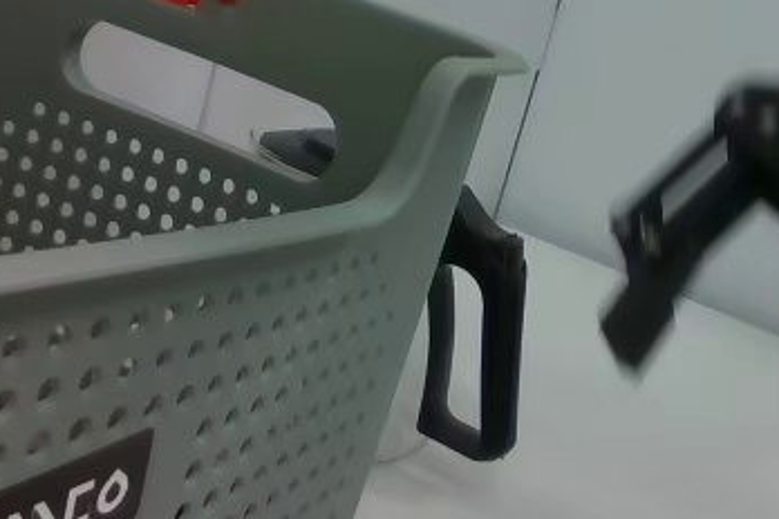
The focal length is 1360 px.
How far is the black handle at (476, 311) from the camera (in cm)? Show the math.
Physical size ≈ 9.7 cm
Endpoints: (464, 454), (485, 213)
Size in the image = √((485 - 464)² + (454 - 213)²) = 242 px
Distance from the camera = focal length · physical size / size in the image = 1360 · 9.7 / 242 = 54.5 cm
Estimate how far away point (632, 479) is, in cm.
61.0
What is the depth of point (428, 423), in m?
0.544
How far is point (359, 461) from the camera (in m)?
0.385
